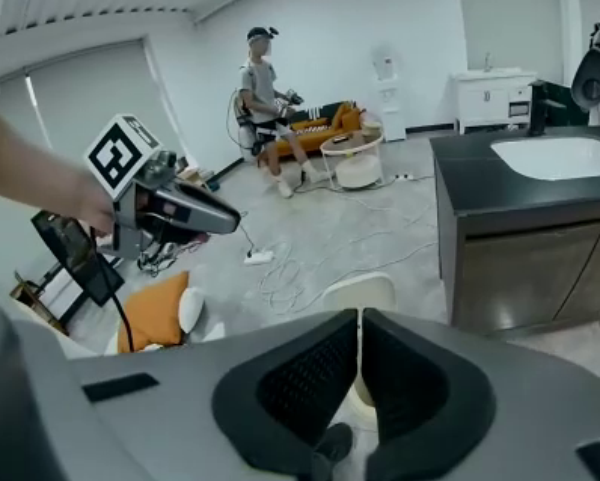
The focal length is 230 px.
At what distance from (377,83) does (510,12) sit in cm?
208.4

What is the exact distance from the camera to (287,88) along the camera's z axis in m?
3.086

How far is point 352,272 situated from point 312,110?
9.033ft

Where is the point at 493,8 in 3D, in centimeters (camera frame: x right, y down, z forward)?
(217.1, -281.8, 122.2)

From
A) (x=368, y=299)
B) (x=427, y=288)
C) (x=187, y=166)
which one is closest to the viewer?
(x=368, y=299)

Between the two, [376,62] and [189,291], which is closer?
[189,291]

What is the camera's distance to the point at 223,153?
13.170 ft

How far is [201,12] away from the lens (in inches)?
106.41

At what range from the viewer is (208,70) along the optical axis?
339.0 cm

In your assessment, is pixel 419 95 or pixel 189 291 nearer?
pixel 189 291

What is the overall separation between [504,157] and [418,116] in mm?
2796

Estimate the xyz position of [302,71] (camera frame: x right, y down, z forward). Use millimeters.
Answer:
(-90, -2420, 2831)

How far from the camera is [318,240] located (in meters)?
1.674

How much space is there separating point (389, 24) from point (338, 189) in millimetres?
2288

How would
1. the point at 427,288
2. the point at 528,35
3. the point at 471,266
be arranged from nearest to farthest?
the point at 471,266, the point at 427,288, the point at 528,35

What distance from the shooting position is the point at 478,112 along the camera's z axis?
72.09 inches

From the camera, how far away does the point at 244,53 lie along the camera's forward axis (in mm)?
2986

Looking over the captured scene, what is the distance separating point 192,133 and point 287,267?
10.225 feet

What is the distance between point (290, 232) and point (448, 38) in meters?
2.993

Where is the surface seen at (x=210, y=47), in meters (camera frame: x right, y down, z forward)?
(-1.746, -3.131, 3.130)

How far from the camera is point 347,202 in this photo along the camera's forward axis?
1925 mm

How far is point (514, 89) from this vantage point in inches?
57.51

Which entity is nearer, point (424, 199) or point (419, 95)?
point (424, 199)
